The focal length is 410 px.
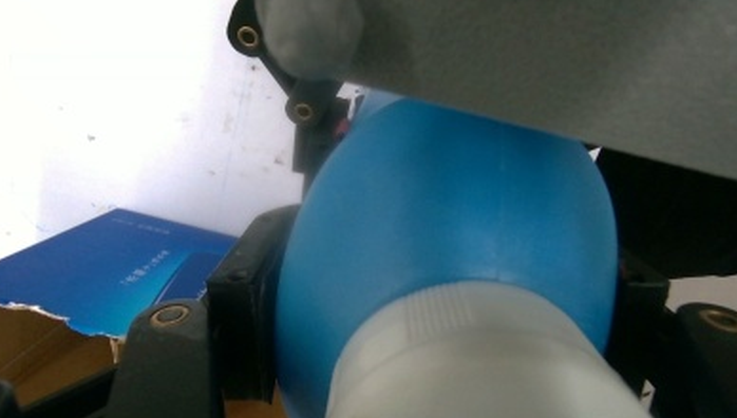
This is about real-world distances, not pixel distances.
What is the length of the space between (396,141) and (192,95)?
30.9 cm

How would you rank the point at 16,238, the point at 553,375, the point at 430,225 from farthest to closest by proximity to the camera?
the point at 16,238 → the point at 430,225 → the point at 553,375

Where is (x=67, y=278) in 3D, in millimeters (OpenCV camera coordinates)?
(-179, 41, 245)

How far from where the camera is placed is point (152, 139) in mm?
343

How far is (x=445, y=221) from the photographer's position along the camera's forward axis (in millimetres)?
66

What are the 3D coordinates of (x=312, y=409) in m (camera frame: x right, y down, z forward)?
(-0.010, 0.037, 0.075)

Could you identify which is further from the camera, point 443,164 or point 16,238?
point 16,238

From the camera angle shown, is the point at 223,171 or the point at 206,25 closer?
the point at 206,25

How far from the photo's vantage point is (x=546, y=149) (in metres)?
0.072

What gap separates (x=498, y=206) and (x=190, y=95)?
32.6 centimetres

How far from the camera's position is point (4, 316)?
26.3 centimetres

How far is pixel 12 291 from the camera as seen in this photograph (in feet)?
0.728

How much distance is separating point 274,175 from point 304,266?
287 millimetres

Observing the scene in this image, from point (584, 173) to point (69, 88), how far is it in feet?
1.284

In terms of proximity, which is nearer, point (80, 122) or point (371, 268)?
point (371, 268)

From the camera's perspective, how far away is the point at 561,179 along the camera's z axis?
72mm

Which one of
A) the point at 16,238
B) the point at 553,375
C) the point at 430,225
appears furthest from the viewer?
the point at 16,238

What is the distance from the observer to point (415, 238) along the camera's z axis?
0.067 m

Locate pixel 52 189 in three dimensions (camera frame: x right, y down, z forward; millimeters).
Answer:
(-274, -17, 357)

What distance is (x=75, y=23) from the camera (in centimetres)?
31.8

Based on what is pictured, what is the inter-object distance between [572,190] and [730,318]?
0.110 ft

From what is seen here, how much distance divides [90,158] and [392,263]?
373 mm

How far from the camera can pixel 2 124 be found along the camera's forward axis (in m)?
0.341
